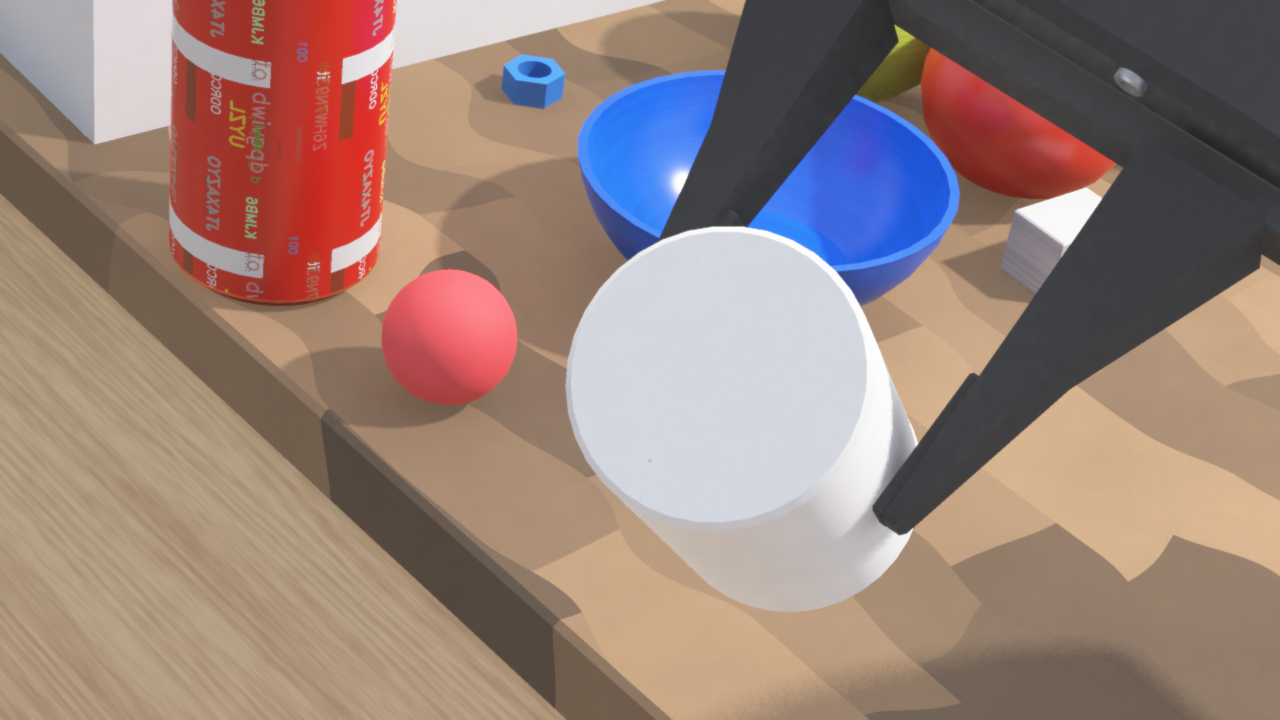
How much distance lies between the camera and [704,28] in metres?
0.952

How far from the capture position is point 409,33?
0.893 metres

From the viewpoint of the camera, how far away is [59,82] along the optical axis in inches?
33.05

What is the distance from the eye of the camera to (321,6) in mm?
706

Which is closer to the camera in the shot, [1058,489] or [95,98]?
[1058,489]

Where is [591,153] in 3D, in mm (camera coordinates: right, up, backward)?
(-16, 66, -795)

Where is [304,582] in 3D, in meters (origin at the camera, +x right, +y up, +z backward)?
(-0.246, -0.163, -1.817)

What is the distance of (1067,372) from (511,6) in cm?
58.9

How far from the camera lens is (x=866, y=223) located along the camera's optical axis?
825mm

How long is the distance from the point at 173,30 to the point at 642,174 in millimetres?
170

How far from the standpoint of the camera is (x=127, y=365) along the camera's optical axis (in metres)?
2.007

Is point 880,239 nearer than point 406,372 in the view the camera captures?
No

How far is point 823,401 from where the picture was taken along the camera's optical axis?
1.068 feet

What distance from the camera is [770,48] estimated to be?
1.200ft

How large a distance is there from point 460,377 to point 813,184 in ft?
0.587

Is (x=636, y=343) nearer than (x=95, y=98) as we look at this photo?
Yes

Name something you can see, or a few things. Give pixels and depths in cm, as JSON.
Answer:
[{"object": "cylinder", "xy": [743, 415], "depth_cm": 32.7}]

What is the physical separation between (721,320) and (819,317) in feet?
0.043
